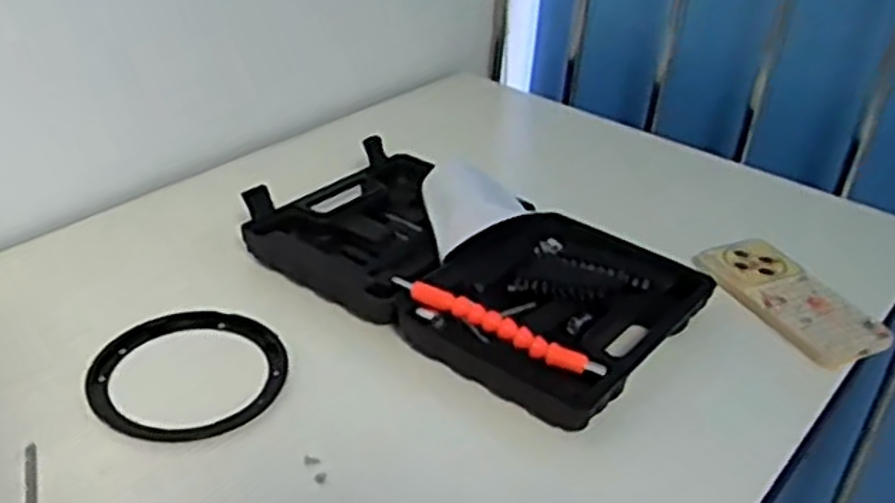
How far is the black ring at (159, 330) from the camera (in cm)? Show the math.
Endpoints: (83, 386), (288, 362)
Real span ≈ 14.4 cm
Apparent span = √((288 - 83)² + (386 - 362)²) = 206 px
Focal length ≈ 880 px
Depth = focal length × real span / apparent span = 880 × 14.4 / 206 = 61.5 cm
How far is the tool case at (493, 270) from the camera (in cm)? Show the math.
Endpoints: (247, 189), (646, 357)
Real span ≈ 35.6 cm
Apparent span = √((646 - 247)² + (357 - 189)²) = 433 px
Depth = focal length × real span / apparent span = 880 × 35.6 / 433 = 72.4 cm
